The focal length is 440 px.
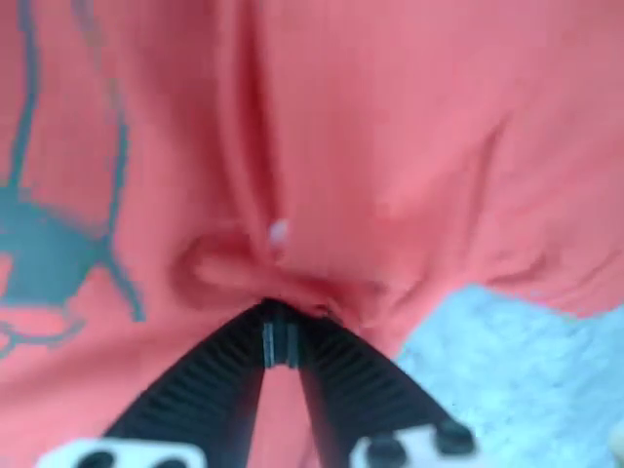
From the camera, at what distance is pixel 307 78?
0.10m

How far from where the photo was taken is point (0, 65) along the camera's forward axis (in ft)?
0.30

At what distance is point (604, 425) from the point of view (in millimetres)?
150

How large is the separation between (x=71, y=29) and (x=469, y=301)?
117 millimetres

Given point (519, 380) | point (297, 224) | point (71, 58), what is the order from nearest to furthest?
point (71, 58) < point (297, 224) < point (519, 380)

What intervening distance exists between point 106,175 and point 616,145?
122 mm

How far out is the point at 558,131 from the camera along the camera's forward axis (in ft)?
0.34

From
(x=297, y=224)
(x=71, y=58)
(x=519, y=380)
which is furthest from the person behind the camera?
(x=519, y=380)

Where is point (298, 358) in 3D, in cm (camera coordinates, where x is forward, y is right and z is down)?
(12.1, -0.3, 3.4)

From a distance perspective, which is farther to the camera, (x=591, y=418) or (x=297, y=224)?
(x=591, y=418)

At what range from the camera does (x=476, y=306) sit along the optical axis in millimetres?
125

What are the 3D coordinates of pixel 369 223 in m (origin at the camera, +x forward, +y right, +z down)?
(0.115, 0.016, -0.003)

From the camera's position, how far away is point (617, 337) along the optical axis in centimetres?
13.1

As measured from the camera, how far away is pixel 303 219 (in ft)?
0.38

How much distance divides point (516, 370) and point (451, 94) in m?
0.09

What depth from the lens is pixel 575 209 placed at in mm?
111

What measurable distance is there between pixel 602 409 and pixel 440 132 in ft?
0.37

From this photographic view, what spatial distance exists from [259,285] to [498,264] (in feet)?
0.21

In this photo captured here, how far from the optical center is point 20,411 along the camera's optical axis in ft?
0.45

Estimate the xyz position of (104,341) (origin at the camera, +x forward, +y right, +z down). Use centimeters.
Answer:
(13.1, -6.1, 3.1)

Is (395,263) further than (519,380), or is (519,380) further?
(519,380)
